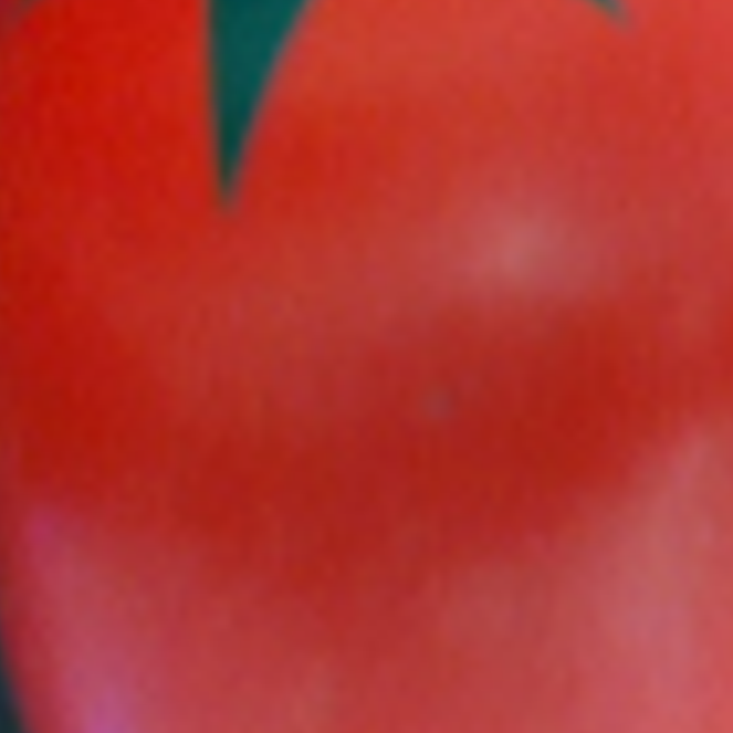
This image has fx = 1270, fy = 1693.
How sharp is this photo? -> Blurry and soft
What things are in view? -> A big red rounded object that looks like a tomato, with pointed green leaf-like tips at the top.
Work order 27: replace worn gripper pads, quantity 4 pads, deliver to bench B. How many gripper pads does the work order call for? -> The work order calls for 4 pads.
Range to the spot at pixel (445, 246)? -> ~56 millimeters
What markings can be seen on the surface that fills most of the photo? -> It has a soft pale highlight, darker bands and a tiny greyish speck.
